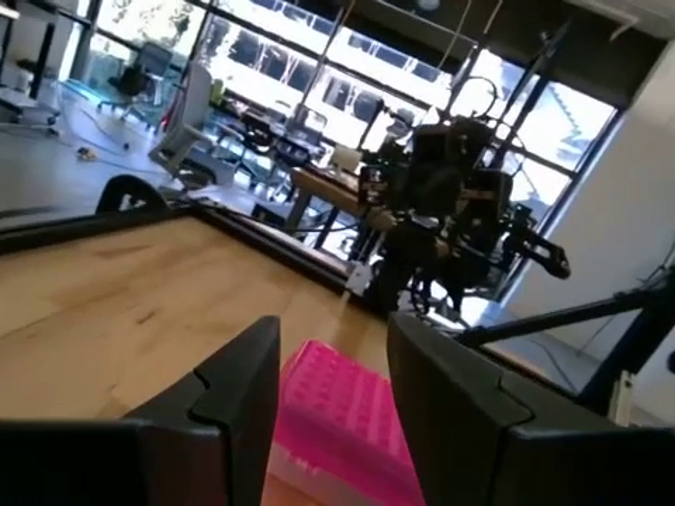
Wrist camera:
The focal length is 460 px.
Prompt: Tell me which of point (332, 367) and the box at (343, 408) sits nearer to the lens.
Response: The box at (343, 408).

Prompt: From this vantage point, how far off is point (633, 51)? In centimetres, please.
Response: About 416.4 cm.

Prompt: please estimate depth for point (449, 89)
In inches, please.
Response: About 170.4 in.

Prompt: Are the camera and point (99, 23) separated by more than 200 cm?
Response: Yes.

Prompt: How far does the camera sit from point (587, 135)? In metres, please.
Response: About 4.255 m.

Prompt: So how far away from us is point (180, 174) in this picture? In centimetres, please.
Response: About 310.9 cm.

